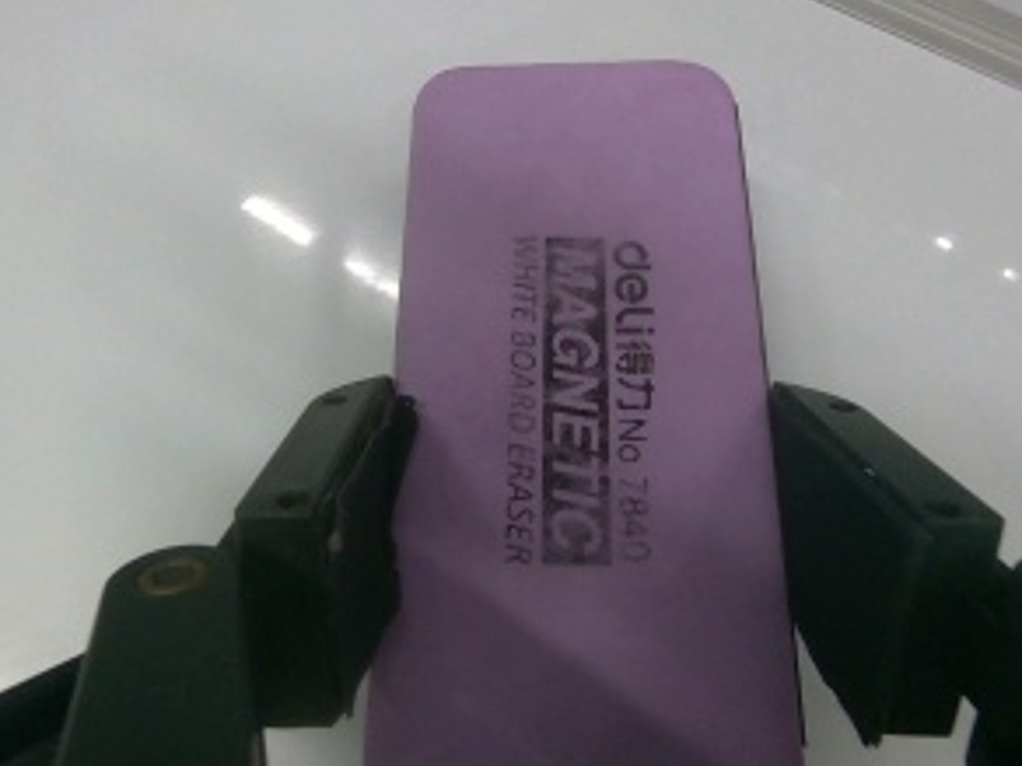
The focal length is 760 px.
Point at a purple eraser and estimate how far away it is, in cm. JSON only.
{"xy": [582, 683], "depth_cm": 7.9}
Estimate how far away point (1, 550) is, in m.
0.12
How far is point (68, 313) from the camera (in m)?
0.14
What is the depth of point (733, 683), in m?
0.08
